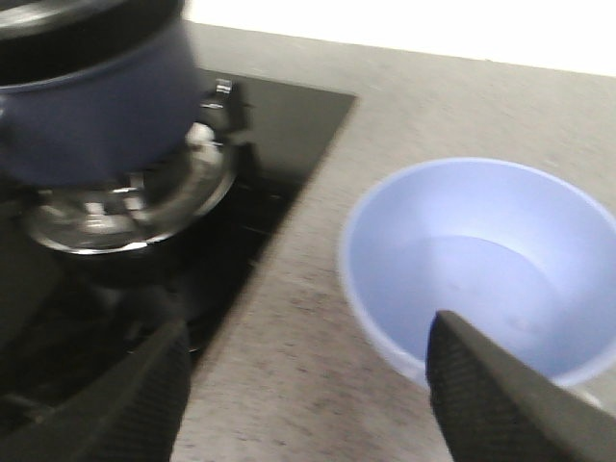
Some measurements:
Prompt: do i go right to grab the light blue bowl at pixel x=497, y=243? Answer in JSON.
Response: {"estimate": true}

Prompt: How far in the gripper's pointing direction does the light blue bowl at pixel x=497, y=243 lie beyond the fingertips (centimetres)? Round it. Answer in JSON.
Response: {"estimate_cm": 19}

